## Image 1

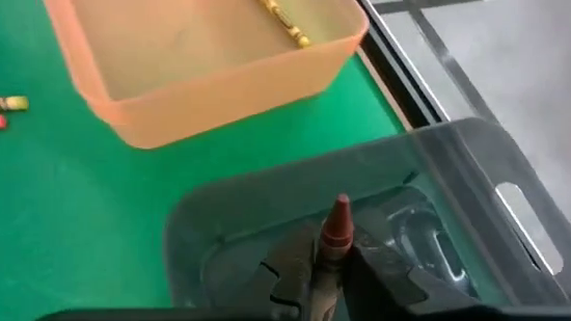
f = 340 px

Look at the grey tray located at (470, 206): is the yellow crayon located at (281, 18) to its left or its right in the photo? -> left
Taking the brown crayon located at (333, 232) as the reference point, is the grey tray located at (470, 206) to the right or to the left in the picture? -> right
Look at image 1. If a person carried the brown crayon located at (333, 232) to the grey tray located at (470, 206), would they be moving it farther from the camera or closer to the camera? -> farther
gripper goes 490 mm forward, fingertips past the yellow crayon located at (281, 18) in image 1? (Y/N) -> Y
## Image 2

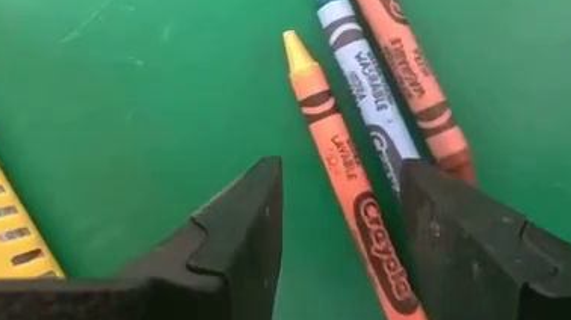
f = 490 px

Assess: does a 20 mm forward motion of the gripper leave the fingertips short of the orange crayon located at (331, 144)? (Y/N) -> N
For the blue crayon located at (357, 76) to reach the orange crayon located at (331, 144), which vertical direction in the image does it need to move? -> down
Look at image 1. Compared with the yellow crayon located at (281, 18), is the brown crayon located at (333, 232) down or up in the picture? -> down
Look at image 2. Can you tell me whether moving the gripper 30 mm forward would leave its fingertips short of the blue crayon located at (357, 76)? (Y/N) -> N
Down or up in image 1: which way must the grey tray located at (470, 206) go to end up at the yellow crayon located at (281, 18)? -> up
